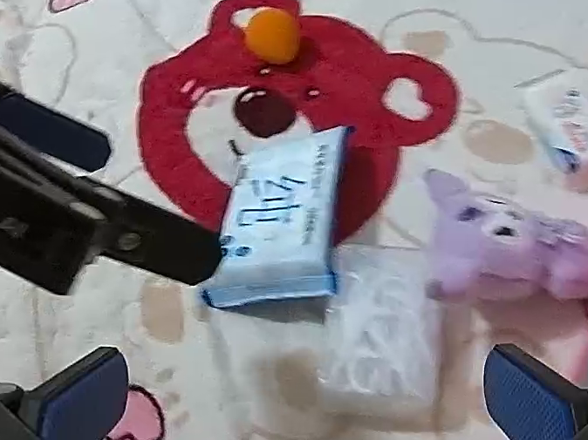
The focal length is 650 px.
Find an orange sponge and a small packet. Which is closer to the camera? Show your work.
Orange sponge: pixel (271, 31), depth ≈ 46.8 cm
Small packet: pixel (276, 228), depth ≈ 36.0 cm
Depths: 36.0 < 46.8
Answer: small packet
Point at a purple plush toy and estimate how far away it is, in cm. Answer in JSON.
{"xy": [494, 252], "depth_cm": 30.5}
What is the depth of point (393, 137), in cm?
42.9
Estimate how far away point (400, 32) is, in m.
0.485
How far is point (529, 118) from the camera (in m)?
0.423
